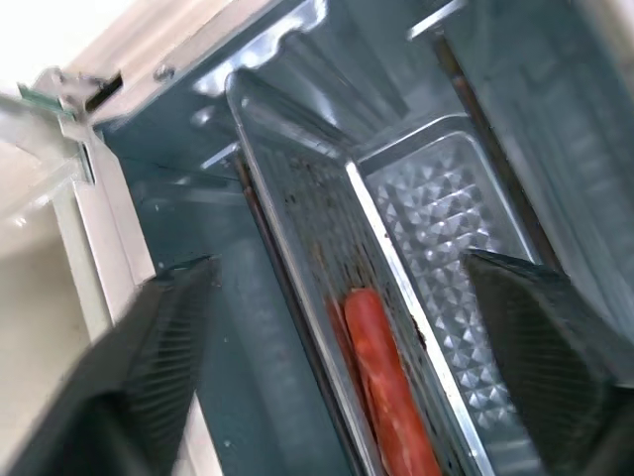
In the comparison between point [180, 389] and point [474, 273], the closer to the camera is point [180, 389].
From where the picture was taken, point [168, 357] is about 6.5 cm away.
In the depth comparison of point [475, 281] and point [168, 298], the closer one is point [168, 298].
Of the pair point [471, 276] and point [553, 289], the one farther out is point [471, 276].
